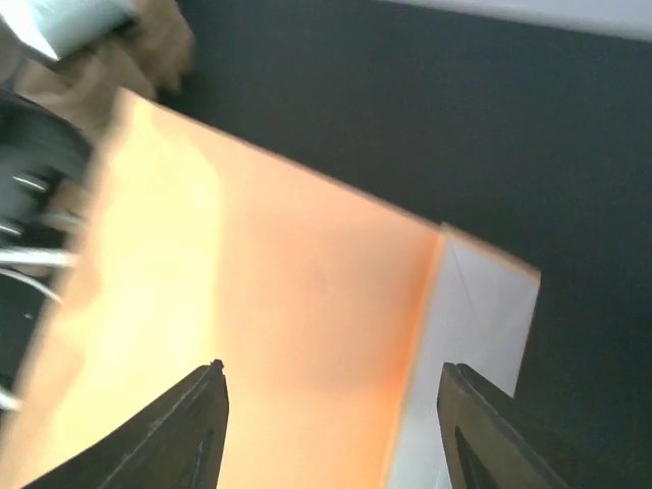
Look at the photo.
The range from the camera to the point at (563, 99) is 0.42 m.
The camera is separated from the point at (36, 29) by 0.16 m.
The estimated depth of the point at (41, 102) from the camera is 0.41 m.
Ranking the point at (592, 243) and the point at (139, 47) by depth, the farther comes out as the point at (139, 47).
